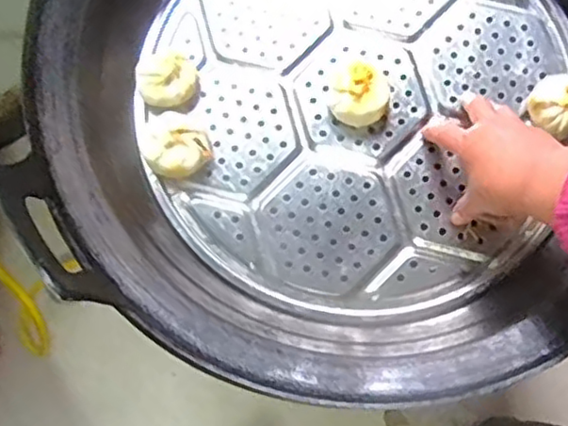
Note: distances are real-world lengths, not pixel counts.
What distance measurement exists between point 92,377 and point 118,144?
719 millimetres

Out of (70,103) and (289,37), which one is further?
(289,37)

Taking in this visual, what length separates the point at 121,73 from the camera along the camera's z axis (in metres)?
0.668

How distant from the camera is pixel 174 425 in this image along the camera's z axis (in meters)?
1.216

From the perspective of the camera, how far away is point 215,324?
559mm

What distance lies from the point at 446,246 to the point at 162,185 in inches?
11.09

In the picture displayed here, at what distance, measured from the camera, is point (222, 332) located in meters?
0.554

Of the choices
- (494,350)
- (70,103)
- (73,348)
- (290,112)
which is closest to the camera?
(494,350)

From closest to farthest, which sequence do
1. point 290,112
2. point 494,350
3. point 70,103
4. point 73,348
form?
point 494,350 → point 70,103 → point 290,112 → point 73,348

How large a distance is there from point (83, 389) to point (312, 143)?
0.791m

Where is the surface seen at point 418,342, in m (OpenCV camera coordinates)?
(0.116, 0.111, 0.570)

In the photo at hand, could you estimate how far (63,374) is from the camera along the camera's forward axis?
1229mm

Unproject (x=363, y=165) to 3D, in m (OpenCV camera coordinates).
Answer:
(0.078, -0.047, 0.663)

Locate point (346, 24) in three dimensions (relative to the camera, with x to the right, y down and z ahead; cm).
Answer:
(6.4, -19.4, 69.9)

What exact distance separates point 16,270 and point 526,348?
1.086m

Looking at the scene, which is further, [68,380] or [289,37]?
[68,380]

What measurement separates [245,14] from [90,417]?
0.839m

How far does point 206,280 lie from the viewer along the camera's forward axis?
617 millimetres

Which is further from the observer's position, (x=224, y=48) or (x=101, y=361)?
(x=101, y=361)

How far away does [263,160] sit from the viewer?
0.668 metres

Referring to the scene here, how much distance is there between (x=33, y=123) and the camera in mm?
590

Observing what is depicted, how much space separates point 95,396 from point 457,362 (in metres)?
0.869

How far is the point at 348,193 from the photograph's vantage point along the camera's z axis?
65.7cm
